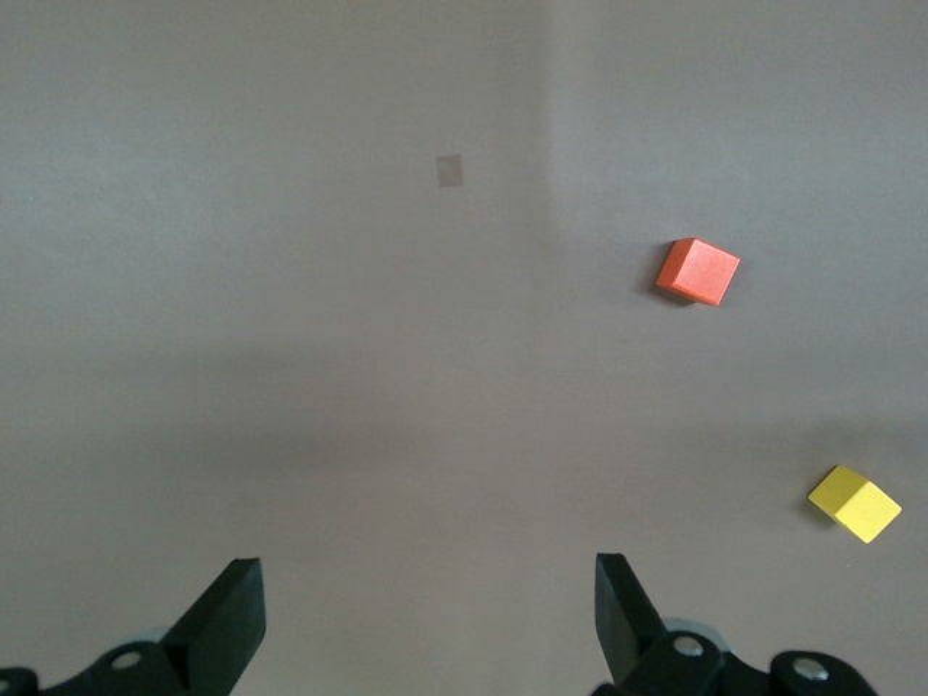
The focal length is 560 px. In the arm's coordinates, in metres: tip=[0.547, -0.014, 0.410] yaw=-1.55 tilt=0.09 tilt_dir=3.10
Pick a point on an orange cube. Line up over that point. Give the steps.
Orange cube: pixel (698, 271)
Going straight down, the gripper lands at: (460, 343)
Error right in the image ≈ 0.223 m
Error up in the image ≈ 0.070 m
Image right, in the arm's axes = (cos(yaw), sin(yaw)) = (cos(-1.55), sin(-1.55)) = (0.021, -1.000)
Image up, in the arm's axes = (-sin(yaw), cos(yaw)) = (1.000, 0.021)
Move = error right × image right + error up × image up = 0.223 × (0.021, -1.000) + 0.070 × (1.000, 0.021) = (0.075, -0.222) m
Target = tip + move = (0.547, -0.014) + (0.075, -0.222) = (0.622, -0.236) m
Distance to move = √(0.075² + (-0.222)²) = 0.234 m
Lined up before the move (within 0.02 m)? 0.234 ≥ 0.02, so no
